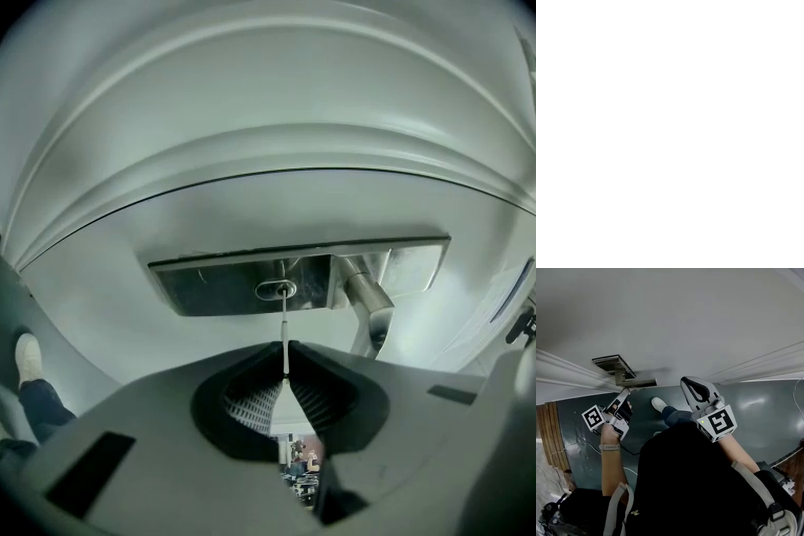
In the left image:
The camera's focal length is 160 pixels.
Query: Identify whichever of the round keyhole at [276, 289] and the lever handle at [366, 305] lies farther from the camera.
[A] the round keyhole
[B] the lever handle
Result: [A] the round keyhole
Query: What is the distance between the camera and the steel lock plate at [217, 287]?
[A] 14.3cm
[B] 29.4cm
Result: [A] 14.3cm
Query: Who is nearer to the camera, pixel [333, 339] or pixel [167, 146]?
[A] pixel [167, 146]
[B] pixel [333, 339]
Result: [A] pixel [167, 146]
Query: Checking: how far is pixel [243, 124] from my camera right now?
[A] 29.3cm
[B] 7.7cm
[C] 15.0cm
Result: [B] 7.7cm
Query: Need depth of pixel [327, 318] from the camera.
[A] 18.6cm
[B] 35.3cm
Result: [A] 18.6cm
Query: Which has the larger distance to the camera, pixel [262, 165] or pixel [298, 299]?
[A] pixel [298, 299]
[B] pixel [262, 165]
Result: [A] pixel [298, 299]
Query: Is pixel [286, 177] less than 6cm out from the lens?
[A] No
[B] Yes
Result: [A] No
